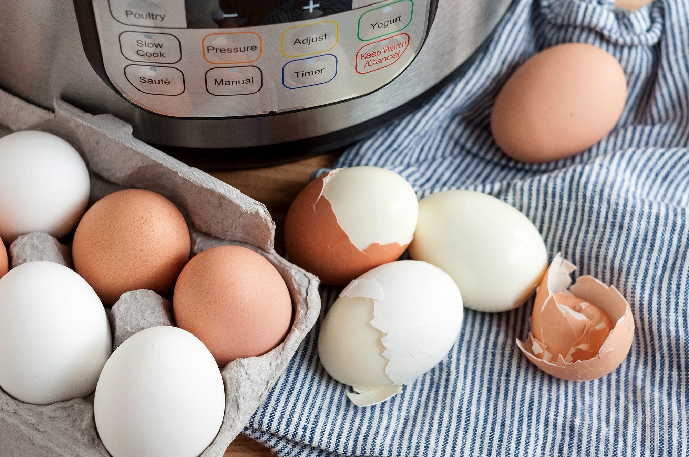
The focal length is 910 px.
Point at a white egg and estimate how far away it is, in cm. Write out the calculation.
Position in the image: (390, 329)
Endpoints: (335, 378), (448, 275)
Apparent span = sqrt((448 - 335)^2 + (378 - 275)^2) = 153 px
Real span: about 5.5 cm
Distance = focal length * real span / apparent span = 910 * 5.5 / 153 = 32.7 cm
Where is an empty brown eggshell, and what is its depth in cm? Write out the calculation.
Position in the image: (563, 327)
Endpoints: (552, 260), (595, 378)
Apparent span = sqrt((595 - 552)^2 + (378 - 260)^2) = 126 px
Real span: about 4.8 cm
Distance = focal length * real span / apparent span = 910 * 4.8 / 126 = 34.7 cm
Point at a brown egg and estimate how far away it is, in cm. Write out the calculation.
Position in the image: (558, 103)
Endpoints: (497, 143), (618, 64)
Apparent span = sqrt((618 - 497)^2 + (143 - 64)^2) = 145 px
Real span: about 6.2 cm
Distance = focal length * real span / apparent span = 910 * 6.2 / 145 = 38.9 cm
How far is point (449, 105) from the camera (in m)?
0.413
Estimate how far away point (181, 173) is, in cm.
32.4
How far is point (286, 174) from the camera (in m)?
0.390
